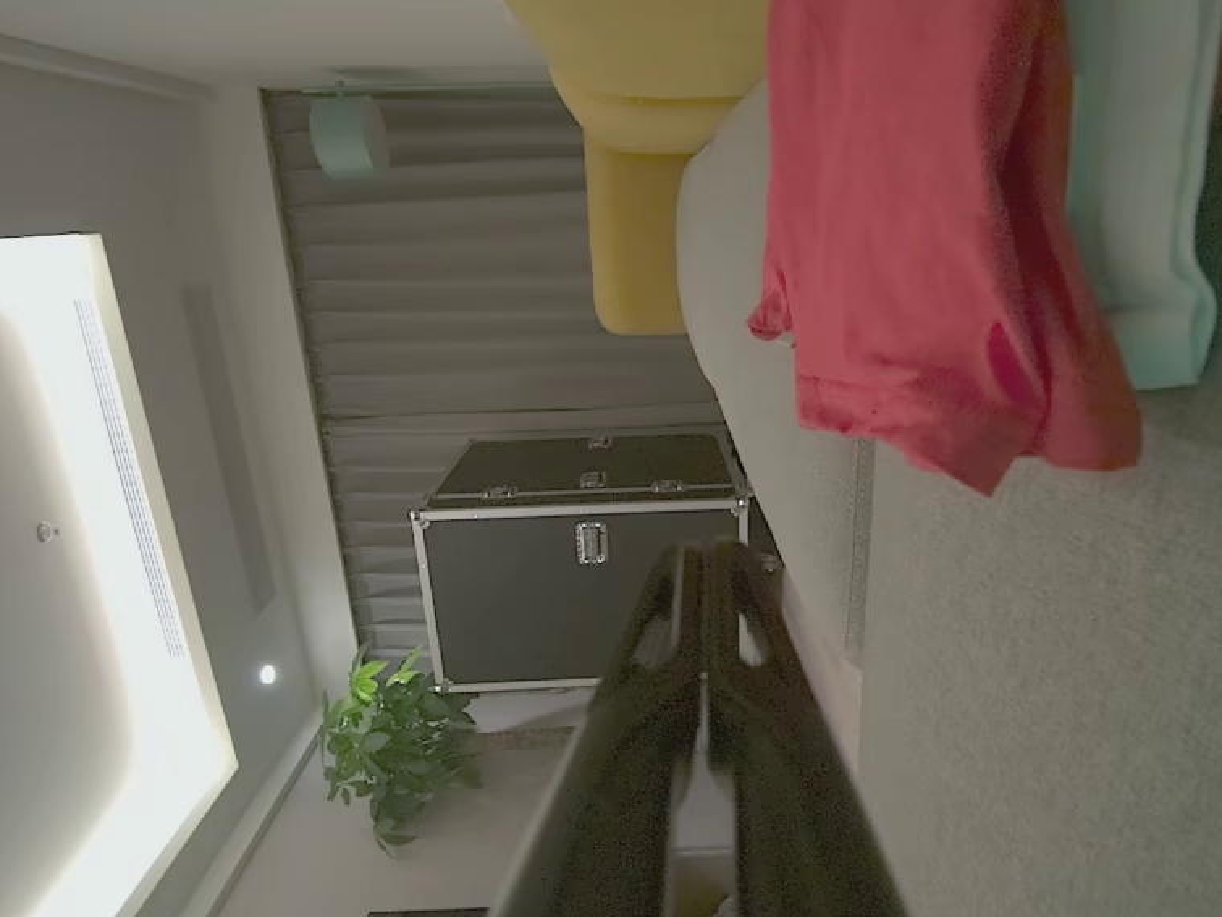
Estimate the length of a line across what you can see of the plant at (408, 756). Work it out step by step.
True size ~ 60.3 cm
Edge pixels: (343, 696), (445, 791)
Apparent size = sqrt((445 - 343)**2 + (791 - 696)**2) = 139 px
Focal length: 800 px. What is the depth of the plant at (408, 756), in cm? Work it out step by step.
Depth = focal length * true size / apparent size = 800 * 60.3 / 139 = 347.1 cm
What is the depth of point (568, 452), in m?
3.39
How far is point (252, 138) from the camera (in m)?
3.28
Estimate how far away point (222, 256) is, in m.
3.41
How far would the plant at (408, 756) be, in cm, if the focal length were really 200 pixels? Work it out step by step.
Depth = focal length * true size / apparent size = 200 * 60.3 / 139 = 86.8 cm
